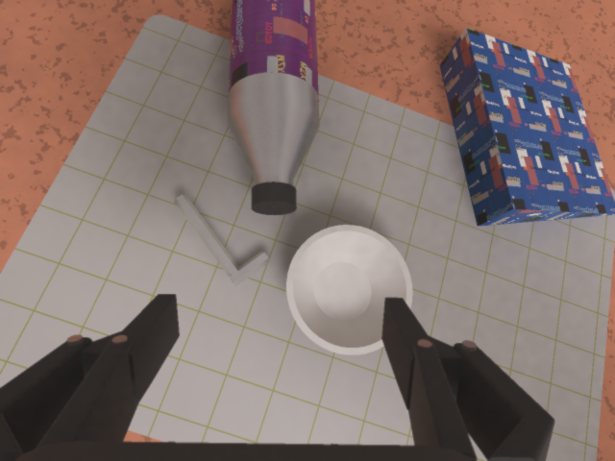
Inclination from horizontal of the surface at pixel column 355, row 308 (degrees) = 0
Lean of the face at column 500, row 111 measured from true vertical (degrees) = 72
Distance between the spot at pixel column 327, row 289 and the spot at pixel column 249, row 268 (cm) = 5.7
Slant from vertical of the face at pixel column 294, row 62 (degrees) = 69
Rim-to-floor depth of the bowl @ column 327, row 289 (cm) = 2.2
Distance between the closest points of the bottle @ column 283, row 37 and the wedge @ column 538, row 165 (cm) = 11.8
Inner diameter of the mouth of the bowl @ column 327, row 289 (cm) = 7.7
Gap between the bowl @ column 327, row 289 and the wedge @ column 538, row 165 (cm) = 8.2
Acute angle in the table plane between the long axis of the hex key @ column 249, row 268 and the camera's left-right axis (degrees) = 52
